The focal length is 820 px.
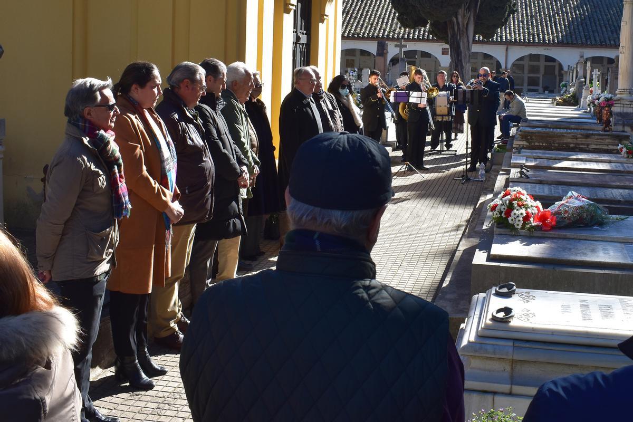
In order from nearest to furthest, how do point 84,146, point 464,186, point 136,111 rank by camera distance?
1. point 84,146
2. point 136,111
3. point 464,186

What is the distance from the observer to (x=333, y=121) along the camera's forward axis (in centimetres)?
882

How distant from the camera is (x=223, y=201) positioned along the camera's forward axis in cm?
595

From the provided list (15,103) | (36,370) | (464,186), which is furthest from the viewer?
(464,186)

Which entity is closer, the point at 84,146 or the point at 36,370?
the point at 36,370

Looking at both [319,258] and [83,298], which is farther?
[83,298]

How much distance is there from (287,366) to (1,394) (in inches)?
24.9

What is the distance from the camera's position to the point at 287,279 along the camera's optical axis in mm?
1910

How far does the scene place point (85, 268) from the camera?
4.05 m

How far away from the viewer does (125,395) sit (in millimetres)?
4773

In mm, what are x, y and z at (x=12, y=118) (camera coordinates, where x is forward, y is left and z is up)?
(8016, 2960, 897)

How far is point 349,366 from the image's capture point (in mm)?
1797

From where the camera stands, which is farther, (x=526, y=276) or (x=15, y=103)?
(x=15, y=103)

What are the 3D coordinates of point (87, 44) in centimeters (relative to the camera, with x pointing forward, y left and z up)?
(809, 225, 164)

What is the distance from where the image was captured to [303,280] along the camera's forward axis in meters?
1.89

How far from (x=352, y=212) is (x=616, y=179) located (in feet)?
27.8

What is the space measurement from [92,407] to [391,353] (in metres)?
2.94

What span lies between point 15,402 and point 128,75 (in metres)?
3.16

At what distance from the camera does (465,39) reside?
134ft

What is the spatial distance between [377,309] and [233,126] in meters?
4.84

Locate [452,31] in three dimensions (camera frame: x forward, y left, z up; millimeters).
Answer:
(40875, -6779, 8929)

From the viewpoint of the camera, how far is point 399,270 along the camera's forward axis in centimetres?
806

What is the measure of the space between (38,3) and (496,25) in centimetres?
3591
